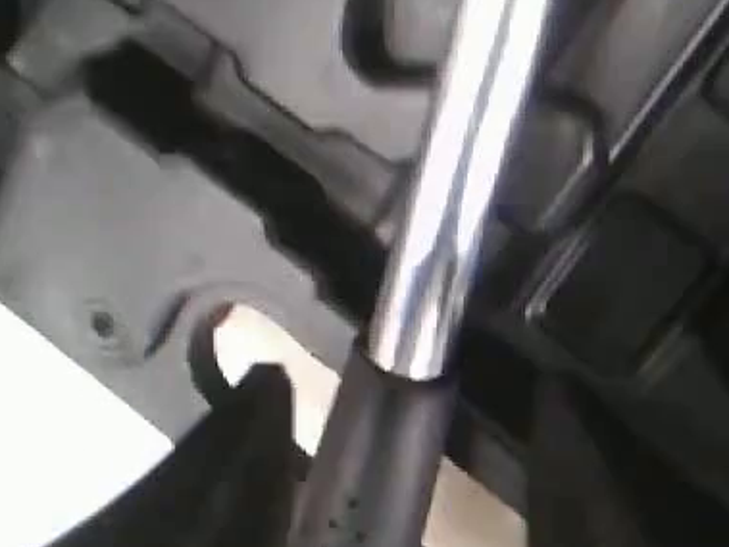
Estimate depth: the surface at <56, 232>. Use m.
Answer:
0.178 m
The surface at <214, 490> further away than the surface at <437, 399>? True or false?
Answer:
false
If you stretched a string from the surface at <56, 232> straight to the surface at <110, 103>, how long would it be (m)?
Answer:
0.027 m
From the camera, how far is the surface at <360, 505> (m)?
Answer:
0.131 m
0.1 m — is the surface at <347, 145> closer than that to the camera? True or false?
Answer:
false
